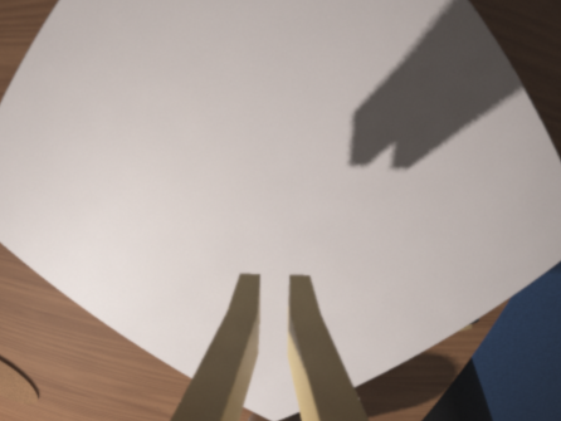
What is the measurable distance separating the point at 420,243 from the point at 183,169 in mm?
93

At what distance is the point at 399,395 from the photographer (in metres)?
0.275

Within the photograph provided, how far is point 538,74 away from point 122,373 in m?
0.329

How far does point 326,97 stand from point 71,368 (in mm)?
295

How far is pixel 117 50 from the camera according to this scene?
0.366 feet

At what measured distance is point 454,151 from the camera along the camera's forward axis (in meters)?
0.127

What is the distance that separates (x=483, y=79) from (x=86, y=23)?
129 millimetres

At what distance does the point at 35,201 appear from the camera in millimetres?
143

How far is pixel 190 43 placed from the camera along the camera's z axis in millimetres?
111

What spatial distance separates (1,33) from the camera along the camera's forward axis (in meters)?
0.143

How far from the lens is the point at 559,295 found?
3.722 ft

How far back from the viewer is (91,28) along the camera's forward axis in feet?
0.352

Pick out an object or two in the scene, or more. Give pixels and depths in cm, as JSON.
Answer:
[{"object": "box", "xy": [273, 138], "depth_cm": 12.7}, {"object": "coaster", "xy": [1, 376], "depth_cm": 29.6}]

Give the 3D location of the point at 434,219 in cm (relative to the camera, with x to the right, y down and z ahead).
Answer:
(5.8, 0.4, 14.1)

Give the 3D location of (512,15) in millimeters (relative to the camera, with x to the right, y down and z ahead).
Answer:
(100, -82, 135)
